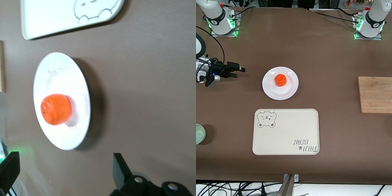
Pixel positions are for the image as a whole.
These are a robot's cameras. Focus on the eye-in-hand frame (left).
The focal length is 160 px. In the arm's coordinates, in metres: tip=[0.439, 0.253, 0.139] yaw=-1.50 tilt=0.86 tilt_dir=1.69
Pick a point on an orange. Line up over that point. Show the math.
Orange: at (55, 108)
Spot straight below the gripper: (137, 125)
Gap right in the picture ≈ -0.167 m
Gap up in the picture ≈ 0.009 m
Picture right, in the arm's axes = (cos(yaw), sin(yaw)) = (cos(-1.50), sin(-1.50)) = (0.071, -0.997)
Picture up, in the arm's axes = (-sin(yaw), cos(yaw)) = (0.997, 0.071)
Move = gap right × picture right + gap up × picture up = -0.167 × (0.071, -0.997) + 0.009 × (0.997, 0.071) = (-0.003, 0.167) m
Target = tip + move = (0.439, 0.253) + (-0.003, 0.167) = (0.436, 0.420) m
Distance to move = √((-0.003)² + 0.167²) = 0.167 m
Lined up before the move (within 0.02 m)? 0.167 ≥ 0.02, so no
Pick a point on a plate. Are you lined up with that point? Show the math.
Plate: at (68, 73)
Spot straight below the gripper: (137, 125)
Gap right in the picture ≈ -0.168 m
Gap up in the picture ≈ 0.085 m
Picture right, in the arm's axes = (cos(yaw), sin(yaw)) = (cos(-1.50), sin(-1.50)) = (0.071, -0.997)
Picture up, in the arm's axes = (-sin(yaw), cos(yaw)) = (0.997, 0.071)
Move = gap right × picture right + gap up × picture up = -0.168 × (0.071, -0.997) + 0.085 × (0.997, 0.071) = (0.073, 0.174) m
Target = tip + move = (0.439, 0.253) + (0.073, 0.174) = (0.512, 0.427) m
Distance to move = √(0.073² + 0.174²) = 0.189 m
Lined up (within 0.02 m)? 0.189 ≥ 0.02, so no
